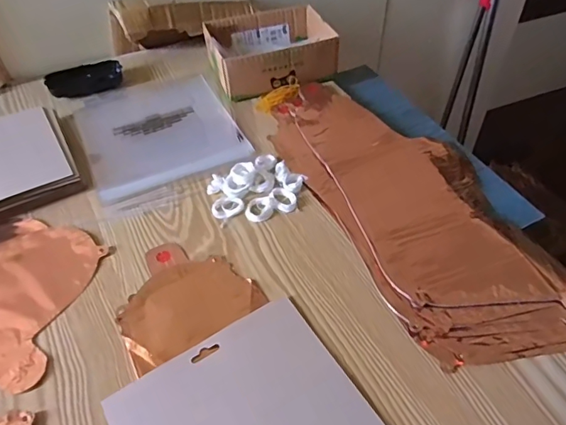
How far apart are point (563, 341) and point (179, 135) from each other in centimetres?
52.3

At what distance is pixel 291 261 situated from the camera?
0.520 metres

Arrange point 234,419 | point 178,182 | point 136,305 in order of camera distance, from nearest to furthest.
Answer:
point 234,419 → point 136,305 → point 178,182

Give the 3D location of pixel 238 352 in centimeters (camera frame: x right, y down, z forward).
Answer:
(-4.1, 13.2, 44.6)

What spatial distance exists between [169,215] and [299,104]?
0.257 m

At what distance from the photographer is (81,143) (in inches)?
25.78

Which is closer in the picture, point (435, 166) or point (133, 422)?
point (133, 422)

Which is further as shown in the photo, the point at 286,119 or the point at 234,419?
the point at 286,119

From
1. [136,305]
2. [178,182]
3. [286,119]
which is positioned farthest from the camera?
[286,119]

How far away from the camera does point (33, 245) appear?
54.4 centimetres

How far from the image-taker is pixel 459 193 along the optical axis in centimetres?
60.4

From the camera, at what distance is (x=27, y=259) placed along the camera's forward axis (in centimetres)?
53.3

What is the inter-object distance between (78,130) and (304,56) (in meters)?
0.346

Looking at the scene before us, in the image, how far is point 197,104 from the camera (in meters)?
0.700

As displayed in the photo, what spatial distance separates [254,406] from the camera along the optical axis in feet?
1.353

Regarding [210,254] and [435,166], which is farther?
[435,166]

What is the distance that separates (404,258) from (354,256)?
5.4 centimetres

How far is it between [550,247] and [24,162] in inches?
34.01

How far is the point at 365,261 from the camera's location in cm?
51.4

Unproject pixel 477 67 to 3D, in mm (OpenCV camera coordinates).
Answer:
(520, -386, 1231)

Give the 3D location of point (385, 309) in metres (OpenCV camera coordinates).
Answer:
(0.105, 0.099, 0.474)

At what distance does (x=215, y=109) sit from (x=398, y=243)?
1.127 ft

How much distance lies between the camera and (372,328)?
1.517 ft
